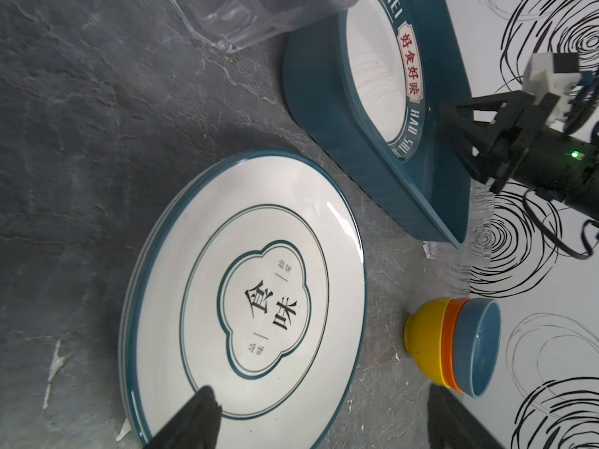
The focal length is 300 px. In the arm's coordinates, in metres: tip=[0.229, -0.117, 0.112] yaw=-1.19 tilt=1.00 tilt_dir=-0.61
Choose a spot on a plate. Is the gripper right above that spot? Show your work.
Plate: pixel (245, 305)
Spot straight below the gripper: (173, 338)
Error right in the picture ≈ 0.048 m
Error up in the picture ≈ 0.007 m
Picture right, in the arm's axes = (cos(yaw), sin(yaw)) = (cos(-1.19), sin(-1.19)) = (0.372, -0.928)
Picture up, in the arm's axes = (-sin(yaw), cos(yaw)) = (0.928, 0.372)
Move = error right · picture right + error up · picture up = 0.048 · (0.372, -0.928) + 0.007 · (0.928, 0.372) = (0.024, -0.042) m
Goal = tip + move = (0.229, -0.117) + (0.024, -0.042) = (0.253, -0.159) m
Distance to move = √(0.024² + (-0.042)²) = 0.048 m
Lined up (within 0.02 m)? 0.048 ≥ 0.02, so no
